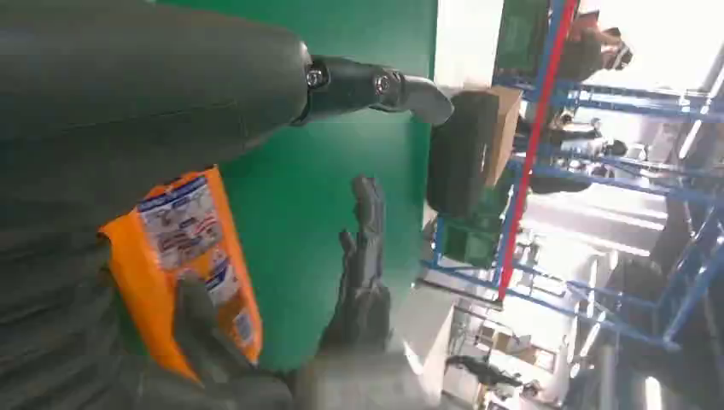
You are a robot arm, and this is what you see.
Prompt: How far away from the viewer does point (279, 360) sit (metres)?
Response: 0.498 m

